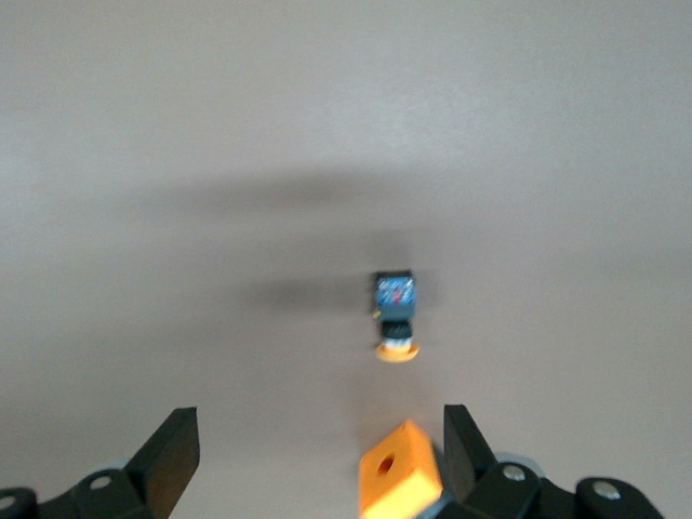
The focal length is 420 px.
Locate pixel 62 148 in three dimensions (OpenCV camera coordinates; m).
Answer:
(-0.260, -0.102, 0.376)

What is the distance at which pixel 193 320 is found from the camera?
41.5cm

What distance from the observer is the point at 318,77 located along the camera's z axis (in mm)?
358

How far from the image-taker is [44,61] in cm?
35.8

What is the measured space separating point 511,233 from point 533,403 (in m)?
0.183

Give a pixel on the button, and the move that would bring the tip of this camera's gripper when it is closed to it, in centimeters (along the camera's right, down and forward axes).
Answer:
[396, 315], offset (5.4, -1.1, 21.7)

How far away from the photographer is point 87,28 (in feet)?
1.151

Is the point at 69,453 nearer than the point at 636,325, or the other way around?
the point at 636,325

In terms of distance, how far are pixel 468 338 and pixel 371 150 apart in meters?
0.205

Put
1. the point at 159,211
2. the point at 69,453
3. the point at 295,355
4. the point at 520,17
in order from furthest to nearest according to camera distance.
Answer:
the point at 69,453 → the point at 295,355 → the point at 159,211 → the point at 520,17

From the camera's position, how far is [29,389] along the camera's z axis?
43.8 centimetres

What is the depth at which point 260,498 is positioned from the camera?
46.6 centimetres

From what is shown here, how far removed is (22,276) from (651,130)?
1.972 ft

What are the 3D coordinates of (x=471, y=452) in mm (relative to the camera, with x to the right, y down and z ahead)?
(35, 54, 117)

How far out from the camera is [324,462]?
45.2cm

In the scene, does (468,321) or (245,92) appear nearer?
(245,92)

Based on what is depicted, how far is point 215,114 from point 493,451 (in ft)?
1.435

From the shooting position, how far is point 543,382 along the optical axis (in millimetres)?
423
